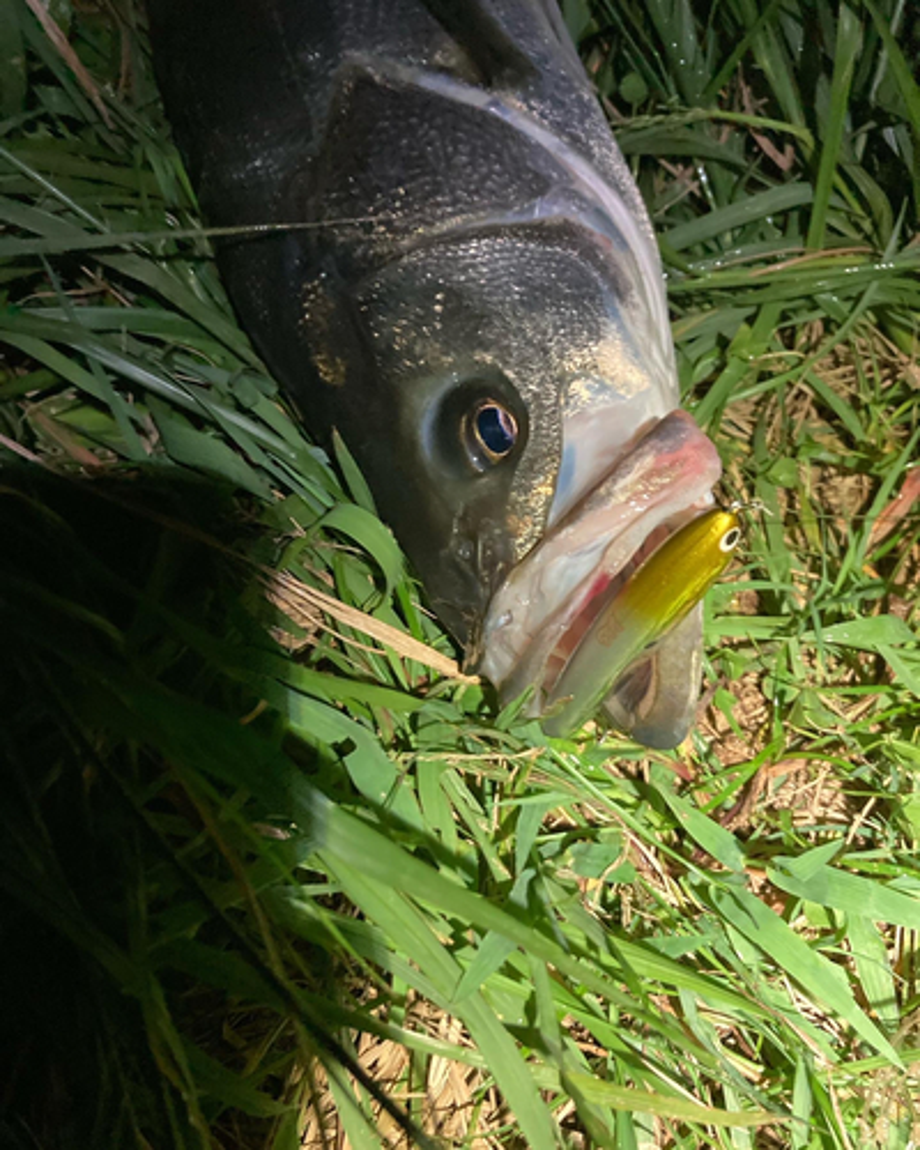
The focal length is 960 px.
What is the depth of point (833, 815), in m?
0.419
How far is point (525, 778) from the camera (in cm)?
36.6
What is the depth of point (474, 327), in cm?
33.6
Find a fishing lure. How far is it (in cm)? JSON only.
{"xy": [642, 612], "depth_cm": 31.0}
